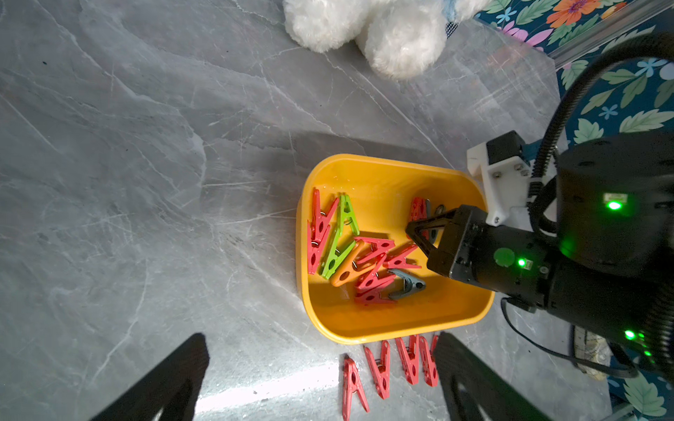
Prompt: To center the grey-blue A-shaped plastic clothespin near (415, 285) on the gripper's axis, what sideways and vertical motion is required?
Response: right: 0.114m and down: 0.126m

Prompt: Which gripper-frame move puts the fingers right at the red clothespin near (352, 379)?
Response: right: 0.029m, down: 0.185m and forward: 0.092m

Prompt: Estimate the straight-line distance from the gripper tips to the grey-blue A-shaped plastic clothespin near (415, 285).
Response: 0.236m

